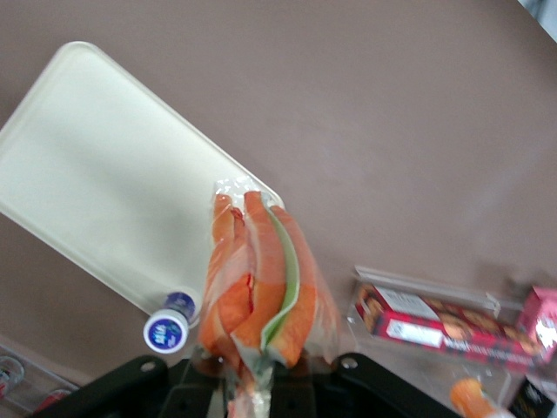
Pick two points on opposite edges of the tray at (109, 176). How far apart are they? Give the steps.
True span ≈ 27.1 cm
Opposite edges: (67, 257), (179, 115)
Span in pixels = √((179 - 67)² + (257 - 115)²) = 181 px
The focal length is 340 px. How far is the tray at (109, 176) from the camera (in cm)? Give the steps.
Depth = focal length × true span / span in pixels = 340 × 27.1 / 181 = 50.9 cm
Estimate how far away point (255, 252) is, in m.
0.150
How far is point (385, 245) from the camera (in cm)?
53.0
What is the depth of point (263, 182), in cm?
50.1
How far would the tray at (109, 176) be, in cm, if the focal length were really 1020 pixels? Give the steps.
Depth = focal length × true span / span in pixels = 1020 × 27.1 / 181 = 152.7 cm
